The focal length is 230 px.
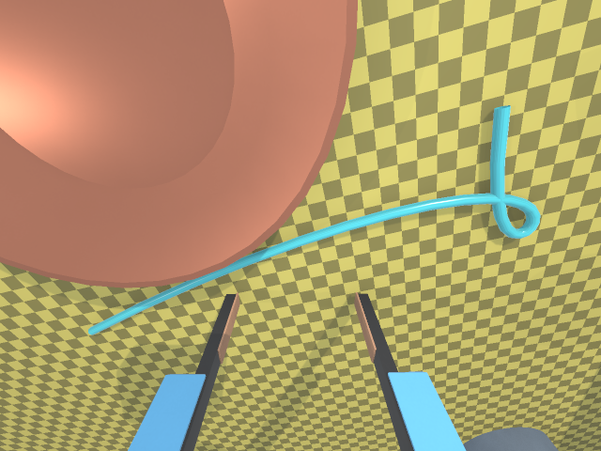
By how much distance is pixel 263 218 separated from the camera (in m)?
0.094

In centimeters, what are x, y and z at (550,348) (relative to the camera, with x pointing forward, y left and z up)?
(17.0, -18.1, -8.9)

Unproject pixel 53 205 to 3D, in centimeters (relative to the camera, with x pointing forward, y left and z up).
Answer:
(10.2, 10.8, 0.9)

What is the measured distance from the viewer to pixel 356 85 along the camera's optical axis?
94 millimetres

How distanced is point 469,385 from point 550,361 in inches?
2.38

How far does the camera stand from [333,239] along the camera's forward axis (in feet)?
0.413

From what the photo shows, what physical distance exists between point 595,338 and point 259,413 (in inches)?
10.23

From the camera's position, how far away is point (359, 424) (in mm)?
212

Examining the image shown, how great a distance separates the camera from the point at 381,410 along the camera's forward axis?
0.664 feet

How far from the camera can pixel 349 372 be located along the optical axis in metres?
0.178

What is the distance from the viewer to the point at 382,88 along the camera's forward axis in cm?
9.5

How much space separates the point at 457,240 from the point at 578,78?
0.080 m

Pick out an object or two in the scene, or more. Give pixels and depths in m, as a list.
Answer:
- plate [161, 130]: 0.096 m

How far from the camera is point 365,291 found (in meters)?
0.143
